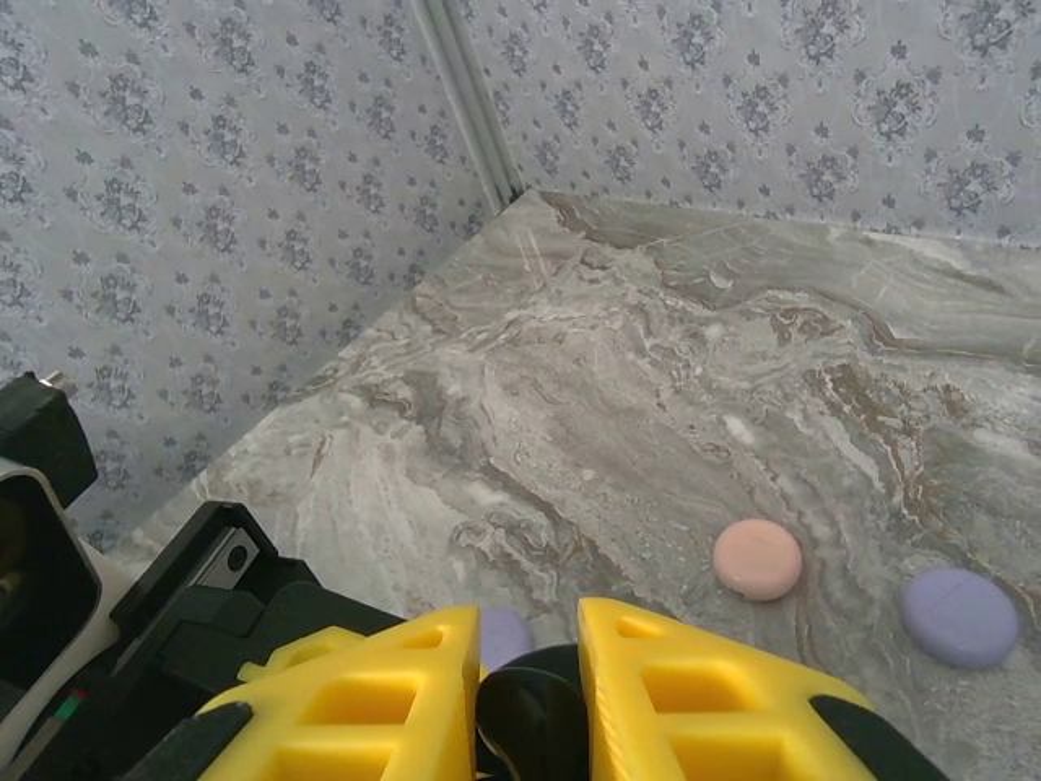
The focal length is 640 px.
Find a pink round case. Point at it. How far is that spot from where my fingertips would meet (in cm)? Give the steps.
Where the fingertips would meet: at (529, 631), depth ≈ 9.3 cm
Pink round case: at (757, 558), depth ≈ 36.7 cm
Ahead = object depth − fingertip depth = 36.7 − 9.3 = 27.4 cm
Right of the fingertips ≈ 13.5 cm
Down from the fingertips ≈ 6.2 cm
Total distance = √(ahead² + right² + down²) = √(27.4² + 13.5² + 6.2²) = 31.2 cm
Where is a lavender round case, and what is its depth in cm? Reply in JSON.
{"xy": [960, 615], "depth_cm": 31.2}
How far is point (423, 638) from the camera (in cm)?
8.0
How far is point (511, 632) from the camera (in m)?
0.384
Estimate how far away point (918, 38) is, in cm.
46.5
